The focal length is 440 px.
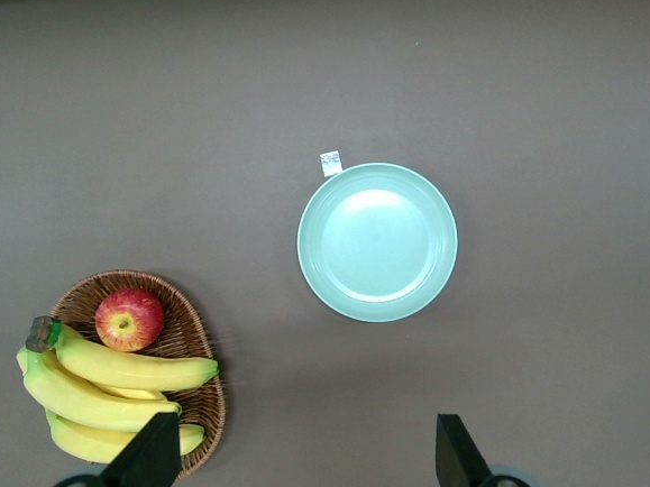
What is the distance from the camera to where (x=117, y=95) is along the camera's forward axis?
56.1cm

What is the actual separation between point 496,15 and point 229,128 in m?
0.365

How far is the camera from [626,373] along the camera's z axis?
553mm

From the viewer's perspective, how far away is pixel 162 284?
0.531 m

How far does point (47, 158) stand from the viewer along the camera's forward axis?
22.26 inches

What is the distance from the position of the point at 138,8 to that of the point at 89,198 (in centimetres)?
24.7

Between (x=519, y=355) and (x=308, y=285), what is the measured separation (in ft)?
0.953

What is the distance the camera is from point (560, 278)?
55.3 centimetres

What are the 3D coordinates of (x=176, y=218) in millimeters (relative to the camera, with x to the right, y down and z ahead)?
(-189, -32, 563)

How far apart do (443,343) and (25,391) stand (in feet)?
1.816

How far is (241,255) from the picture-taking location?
562 mm

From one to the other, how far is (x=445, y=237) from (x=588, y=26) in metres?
0.323

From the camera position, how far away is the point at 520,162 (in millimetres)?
551

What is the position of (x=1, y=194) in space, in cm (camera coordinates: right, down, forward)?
(-41.5, -6.2, 56.8)

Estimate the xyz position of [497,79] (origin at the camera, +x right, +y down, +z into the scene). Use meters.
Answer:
(0.219, -0.208, 0.549)

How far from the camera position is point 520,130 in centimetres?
55.0

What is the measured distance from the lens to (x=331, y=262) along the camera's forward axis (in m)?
0.551

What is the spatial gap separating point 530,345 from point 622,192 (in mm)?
230
